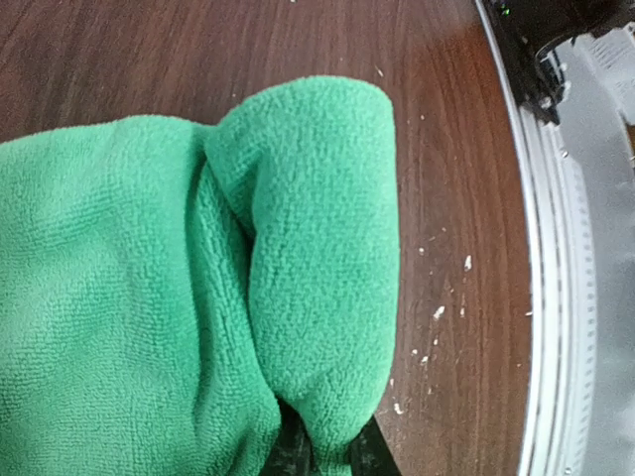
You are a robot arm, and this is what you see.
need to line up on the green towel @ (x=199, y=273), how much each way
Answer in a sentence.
Move 3.4 centimetres to the left and 4.6 centimetres up to align with the green towel.
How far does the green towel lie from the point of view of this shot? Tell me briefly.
8.3 centimetres from the camera.
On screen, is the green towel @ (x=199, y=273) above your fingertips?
Yes.
